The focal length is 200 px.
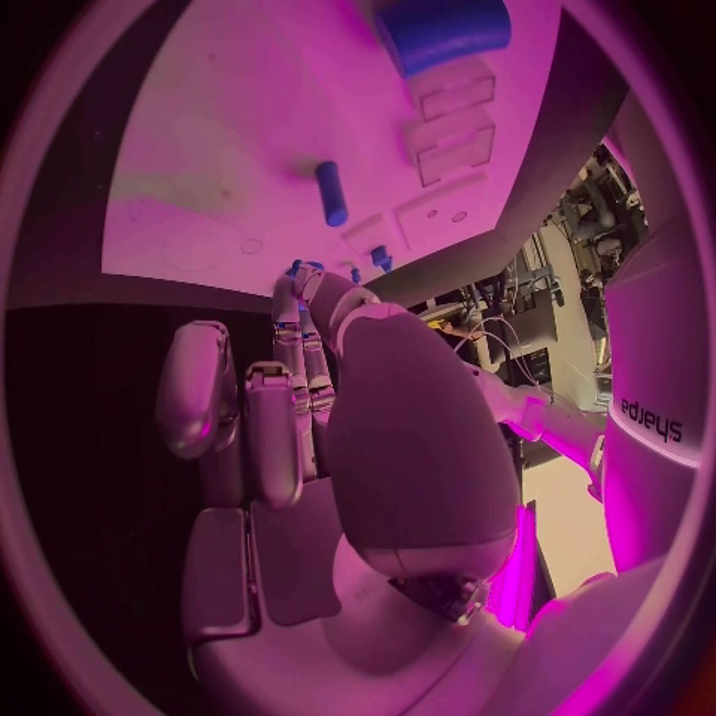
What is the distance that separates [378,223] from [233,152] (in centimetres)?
16.7

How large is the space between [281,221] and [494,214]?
307 millimetres

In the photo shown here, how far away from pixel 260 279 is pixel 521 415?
1.948 feet

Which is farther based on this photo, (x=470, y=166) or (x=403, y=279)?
(x=403, y=279)

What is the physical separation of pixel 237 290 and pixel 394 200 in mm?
228

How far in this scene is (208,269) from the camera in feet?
0.62

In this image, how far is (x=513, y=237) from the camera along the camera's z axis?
33.5cm

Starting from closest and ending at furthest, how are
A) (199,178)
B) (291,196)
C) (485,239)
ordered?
(199,178) < (291,196) < (485,239)

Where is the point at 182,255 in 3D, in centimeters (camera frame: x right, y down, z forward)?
(-17.3, -8.3, 15.1)

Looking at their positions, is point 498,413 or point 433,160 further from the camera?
point 498,413

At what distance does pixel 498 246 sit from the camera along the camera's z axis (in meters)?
0.38

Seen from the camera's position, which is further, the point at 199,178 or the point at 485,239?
the point at 485,239

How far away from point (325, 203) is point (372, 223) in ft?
0.37

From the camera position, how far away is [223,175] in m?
0.10

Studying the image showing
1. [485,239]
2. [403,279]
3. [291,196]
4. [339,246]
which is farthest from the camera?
[403,279]

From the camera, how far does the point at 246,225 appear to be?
0.16 m

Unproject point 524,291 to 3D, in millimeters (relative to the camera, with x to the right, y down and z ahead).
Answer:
(1269, -387, 1130)

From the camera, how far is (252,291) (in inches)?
10.84

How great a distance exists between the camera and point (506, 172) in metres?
0.15

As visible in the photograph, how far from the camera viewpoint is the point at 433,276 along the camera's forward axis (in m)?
0.48

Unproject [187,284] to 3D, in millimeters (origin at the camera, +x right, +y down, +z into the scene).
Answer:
(-206, -73, 194)

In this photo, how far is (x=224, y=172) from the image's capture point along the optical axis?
101mm

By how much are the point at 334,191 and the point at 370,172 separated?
58mm
